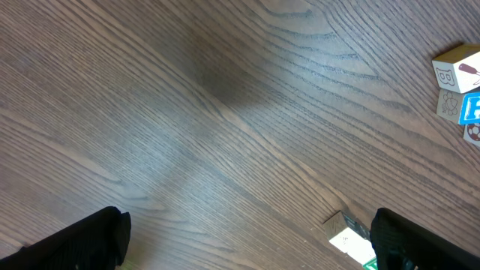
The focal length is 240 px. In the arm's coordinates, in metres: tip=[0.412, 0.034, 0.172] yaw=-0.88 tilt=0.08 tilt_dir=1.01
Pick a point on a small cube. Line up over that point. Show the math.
Small cube: pixel (457, 64)
Spot straight below the gripper: (244, 105)
Offset right in the picture ≈ 0.181 m
Offset up in the picture ≈ 0.048 m
Picture right, in the arm's axes = (cos(yaw), sin(yaw)) = (cos(-0.88), sin(-0.88)) = (0.637, -0.771)
Picture up, in the arm's axes = (-sin(yaw), cos(yaw)) = (0.771, 0.637)
Move = offset right × picture right + offset up × picture up = 0.181 × (0.637, -0.771) + 0.048 × (0.771, 0.637) = (0.152, -0.109) m
Target = tip + move = (0.412, 0.034) + (0.152, -0.109) = (0.564, -0.075) m
Length of the move = √(0.152² + (-0.109)²) = 0.187 m
Already lined up (within 0.02 m)? 0.187 ≥ 0.02, so no
